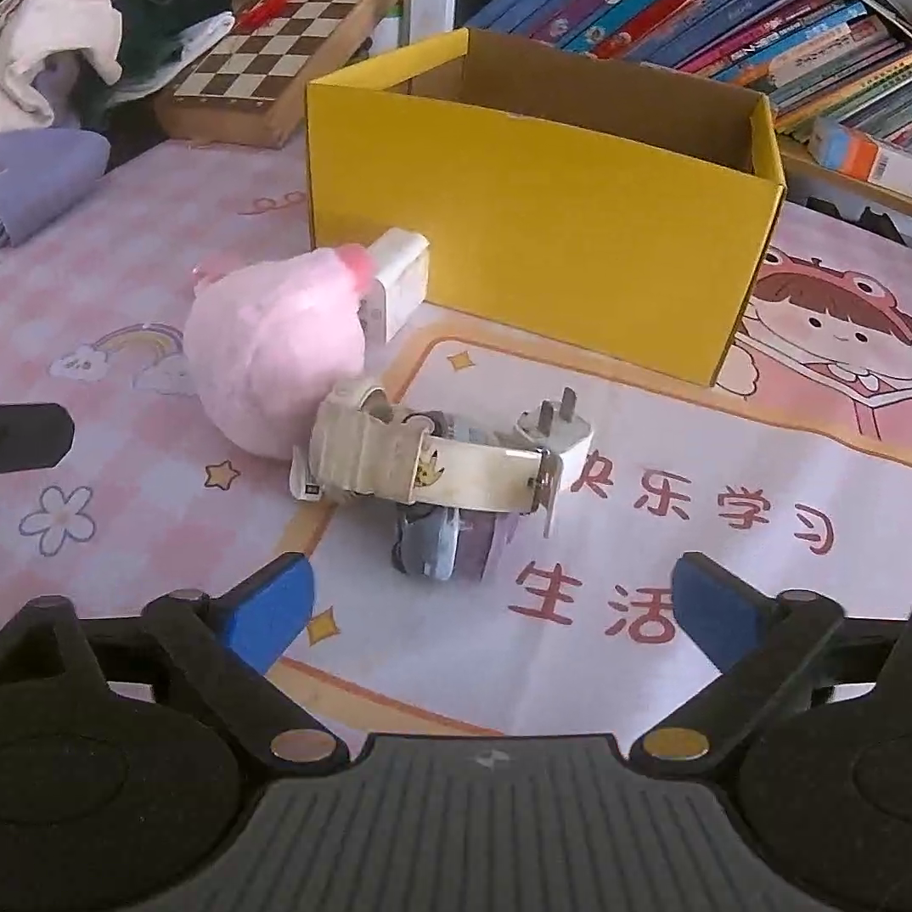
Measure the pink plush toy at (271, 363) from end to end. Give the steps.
Physical size ≈ 7.4 cm
Edges: (262, 455), (282, 261)
Size in pixels = √((282 − 262)² + (455 − 261)²) = 195 px
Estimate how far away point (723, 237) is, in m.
0.267
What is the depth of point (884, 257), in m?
0.491
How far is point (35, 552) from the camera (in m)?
0.212
